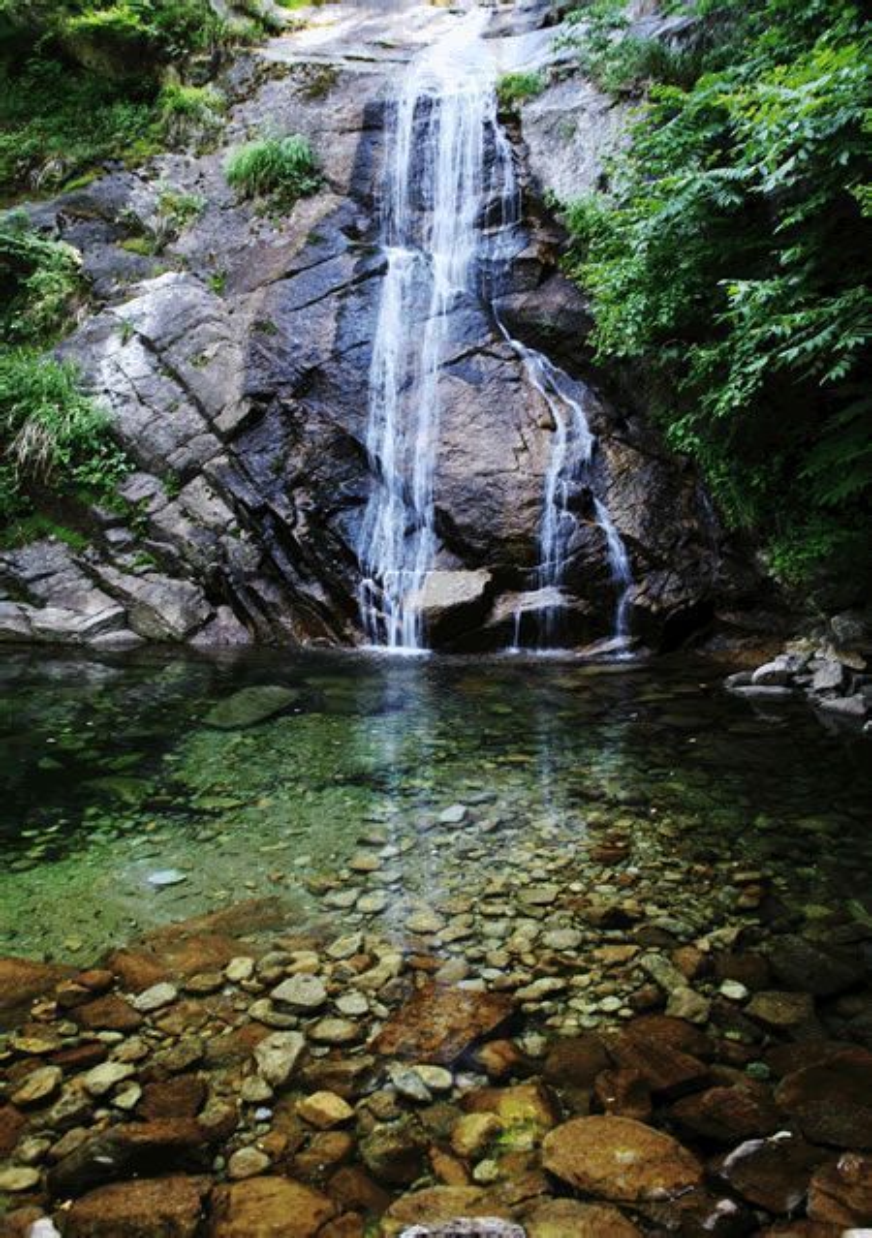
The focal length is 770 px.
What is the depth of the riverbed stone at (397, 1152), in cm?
217.6
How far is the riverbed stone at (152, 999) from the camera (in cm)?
286.7
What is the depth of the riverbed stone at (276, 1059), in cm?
255.7
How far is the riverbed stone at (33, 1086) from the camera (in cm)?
240.8
